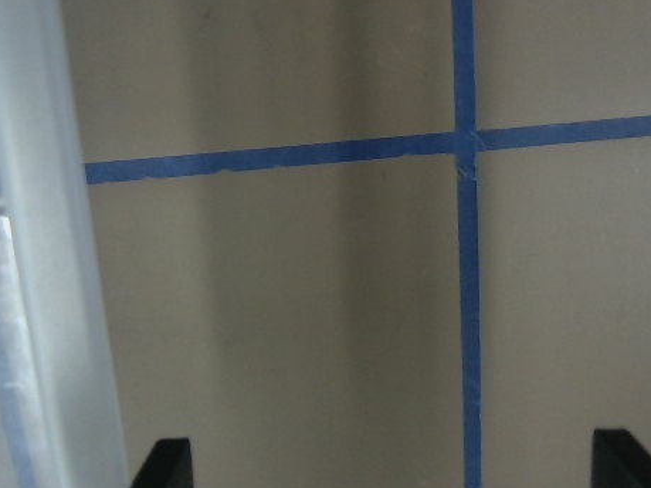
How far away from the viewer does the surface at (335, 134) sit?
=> ~309 millimeters
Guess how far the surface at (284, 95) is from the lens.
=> ~302 millimeters
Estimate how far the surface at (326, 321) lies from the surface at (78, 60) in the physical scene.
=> ~171 millimeters
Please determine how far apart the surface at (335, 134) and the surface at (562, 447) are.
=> ~218 millimeters
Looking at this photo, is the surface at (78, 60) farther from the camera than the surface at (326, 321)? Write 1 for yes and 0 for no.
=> 0
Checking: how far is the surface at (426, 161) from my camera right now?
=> ~315 millimeters
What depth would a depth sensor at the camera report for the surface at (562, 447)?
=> ~371 millimeters
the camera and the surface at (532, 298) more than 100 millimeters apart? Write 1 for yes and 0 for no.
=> 1
